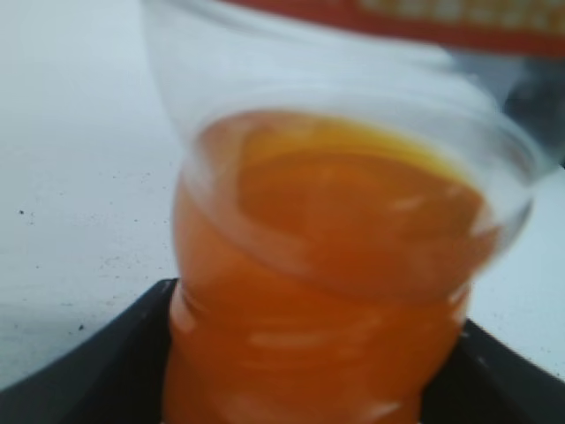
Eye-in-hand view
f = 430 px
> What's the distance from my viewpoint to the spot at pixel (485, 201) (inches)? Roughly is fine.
That's 9 in.
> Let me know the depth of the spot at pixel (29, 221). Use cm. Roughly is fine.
It's 18 cm away.
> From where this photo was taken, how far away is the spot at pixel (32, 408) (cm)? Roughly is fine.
Its depth is about 6 cm.
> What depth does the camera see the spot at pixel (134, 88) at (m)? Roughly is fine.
0.29 m from the camera.
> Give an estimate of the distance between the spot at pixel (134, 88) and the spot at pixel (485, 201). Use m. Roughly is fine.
It's about 0.23 m.
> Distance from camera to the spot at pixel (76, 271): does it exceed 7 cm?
Yes.
